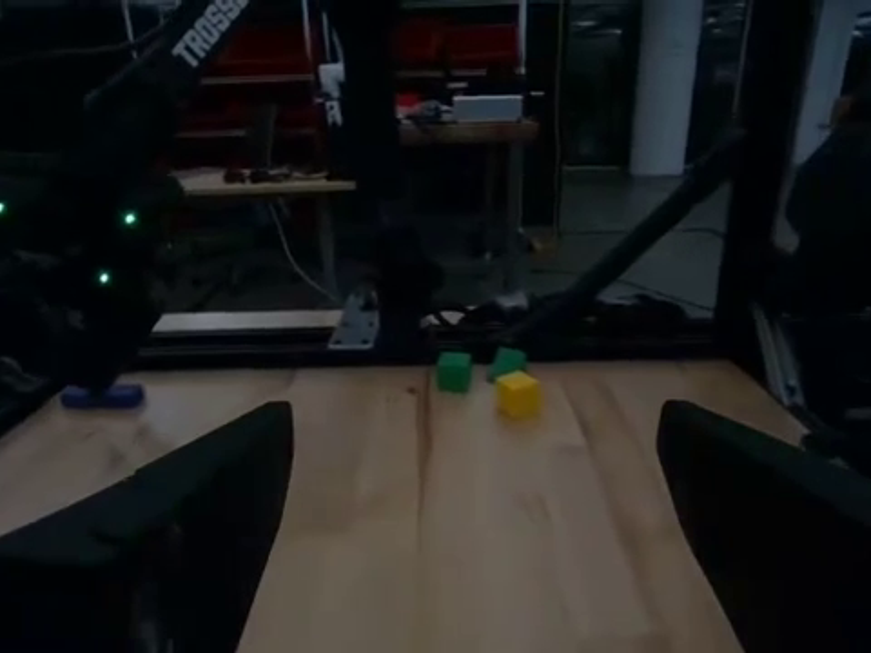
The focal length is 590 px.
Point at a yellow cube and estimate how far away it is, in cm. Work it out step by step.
Location: (519, 389)
Opposite edges: (518, 372), (518, 418)
Span in the image = 418 − 372 = 46 px
Actual span ≈ 4.2 cm
Distance = focal length × actual span ÷ span in the image = 590 × 4.2 ÷ 46 = 53.9 cm
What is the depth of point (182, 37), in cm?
45.0
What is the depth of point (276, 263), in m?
3.603
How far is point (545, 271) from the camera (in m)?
3.633
